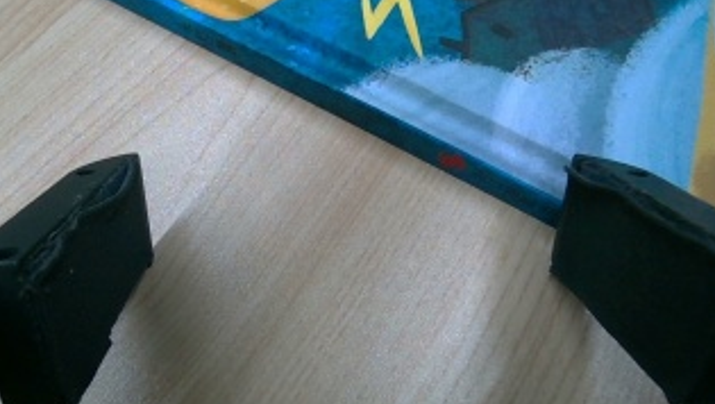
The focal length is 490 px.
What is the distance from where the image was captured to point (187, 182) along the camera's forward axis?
4.09 inches

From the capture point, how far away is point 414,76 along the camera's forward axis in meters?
0.103

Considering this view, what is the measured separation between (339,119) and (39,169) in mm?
67

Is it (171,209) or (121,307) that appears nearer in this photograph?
(121,307)

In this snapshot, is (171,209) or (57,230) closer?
(57,230)

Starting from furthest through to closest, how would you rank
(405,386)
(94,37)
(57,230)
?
(94,37)
(405,386)
(57,230)

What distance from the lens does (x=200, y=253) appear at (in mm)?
98

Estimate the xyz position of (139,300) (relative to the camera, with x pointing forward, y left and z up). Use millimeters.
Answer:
(94, 43, -19)

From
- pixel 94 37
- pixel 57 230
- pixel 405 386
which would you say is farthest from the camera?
pixel 94 37

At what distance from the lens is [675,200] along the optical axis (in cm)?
7.5

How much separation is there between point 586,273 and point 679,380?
0.021m

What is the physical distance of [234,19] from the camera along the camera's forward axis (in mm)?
116

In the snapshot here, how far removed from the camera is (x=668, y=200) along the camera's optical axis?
75 mm

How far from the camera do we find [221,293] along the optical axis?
0.096 meters

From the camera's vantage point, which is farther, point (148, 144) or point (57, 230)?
point (148, 144)

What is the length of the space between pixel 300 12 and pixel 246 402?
0.081 m

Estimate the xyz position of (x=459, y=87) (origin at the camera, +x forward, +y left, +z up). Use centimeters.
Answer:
(10.3, -2.1, 2.4)

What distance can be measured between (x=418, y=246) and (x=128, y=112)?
72mm

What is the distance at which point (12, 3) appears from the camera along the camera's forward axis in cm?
11.9

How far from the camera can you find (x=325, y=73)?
10.8 centimetres

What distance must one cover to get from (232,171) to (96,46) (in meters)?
0.050

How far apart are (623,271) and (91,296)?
0.259 ft

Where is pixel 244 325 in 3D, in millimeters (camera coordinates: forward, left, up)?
(94, 22, -24)
